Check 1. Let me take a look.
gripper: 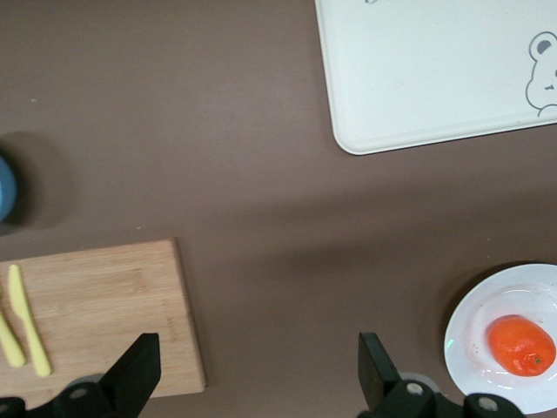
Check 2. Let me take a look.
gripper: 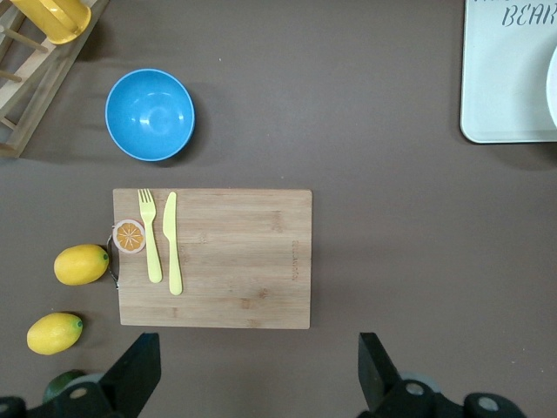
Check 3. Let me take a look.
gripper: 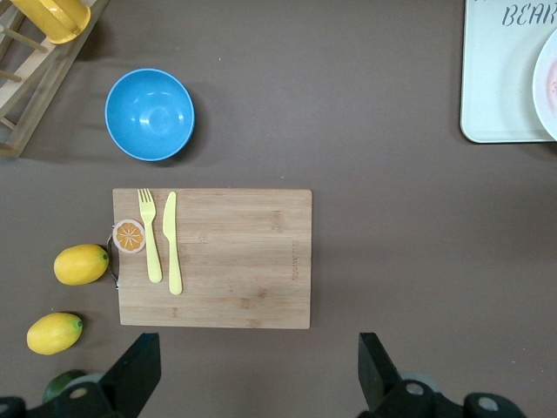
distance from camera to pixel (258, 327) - 0.59 m
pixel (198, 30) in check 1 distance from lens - 0.43 m
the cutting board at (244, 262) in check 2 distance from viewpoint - 0.57 m
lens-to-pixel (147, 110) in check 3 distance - 0.54 m
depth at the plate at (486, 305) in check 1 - 0.47 m
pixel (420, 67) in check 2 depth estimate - 0.54 m
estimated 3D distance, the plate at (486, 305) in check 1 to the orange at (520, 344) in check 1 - 0.06 m
